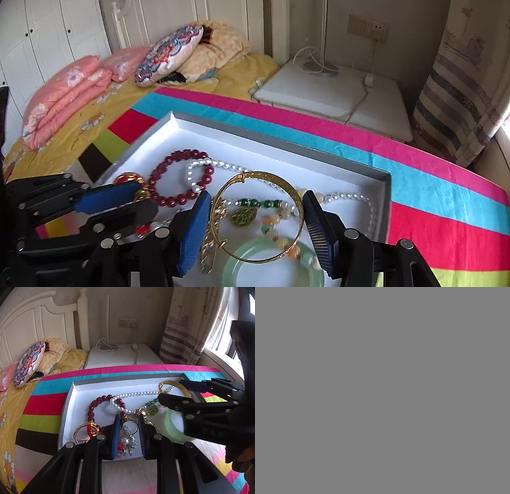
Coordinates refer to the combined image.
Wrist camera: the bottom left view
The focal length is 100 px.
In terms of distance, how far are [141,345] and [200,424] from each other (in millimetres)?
932

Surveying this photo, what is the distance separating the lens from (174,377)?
0.858 ft

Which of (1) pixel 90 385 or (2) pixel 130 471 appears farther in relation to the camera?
(1) pixel 90 385

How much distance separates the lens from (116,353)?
0.733 m

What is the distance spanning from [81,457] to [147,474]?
0.112 m

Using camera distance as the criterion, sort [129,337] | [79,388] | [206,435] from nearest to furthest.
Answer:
[206,435]
[79,388]
[129,337]

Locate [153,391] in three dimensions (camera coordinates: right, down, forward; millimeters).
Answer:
(63, 1, 242)

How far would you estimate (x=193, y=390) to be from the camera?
15.4 cm

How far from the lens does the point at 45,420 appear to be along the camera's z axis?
0.552 feet

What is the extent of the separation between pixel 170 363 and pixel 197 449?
74.9 cm

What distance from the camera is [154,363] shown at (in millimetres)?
637

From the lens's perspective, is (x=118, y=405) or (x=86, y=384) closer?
(x=118, y=405)

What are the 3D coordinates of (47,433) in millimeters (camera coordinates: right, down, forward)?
(-159, 86, 148)

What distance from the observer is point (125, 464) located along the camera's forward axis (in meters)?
0.129

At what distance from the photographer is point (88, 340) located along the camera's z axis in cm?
77.4

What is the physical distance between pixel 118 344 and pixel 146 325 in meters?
0.326

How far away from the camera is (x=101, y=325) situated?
74.8cm

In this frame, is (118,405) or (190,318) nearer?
(118,405)

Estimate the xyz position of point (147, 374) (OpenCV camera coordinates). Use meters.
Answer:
(0.046, -0.038, 0.243)

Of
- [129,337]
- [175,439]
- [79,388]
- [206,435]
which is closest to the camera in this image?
[206,435]

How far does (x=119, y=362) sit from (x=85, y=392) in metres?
0.447

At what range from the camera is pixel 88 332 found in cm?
75.7

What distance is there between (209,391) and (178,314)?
0.682m
